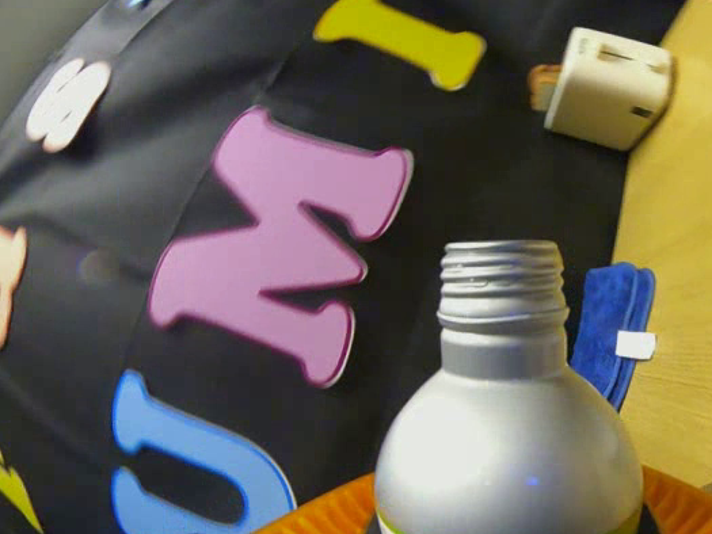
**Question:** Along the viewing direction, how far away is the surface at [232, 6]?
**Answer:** The depth is 70.1 centimetres.

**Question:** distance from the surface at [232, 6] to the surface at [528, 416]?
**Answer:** Close to 92.8 centimetres.

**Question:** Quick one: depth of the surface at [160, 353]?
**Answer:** Around 55.6 centimetres.

